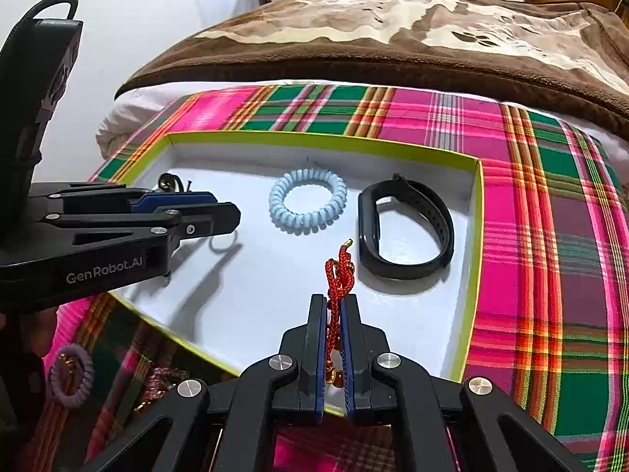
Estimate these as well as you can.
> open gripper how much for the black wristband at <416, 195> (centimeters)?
5.1
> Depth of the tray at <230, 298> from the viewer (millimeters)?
160
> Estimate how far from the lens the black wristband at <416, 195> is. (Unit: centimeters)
16.7
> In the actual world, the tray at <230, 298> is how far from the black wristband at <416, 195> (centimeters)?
12.4
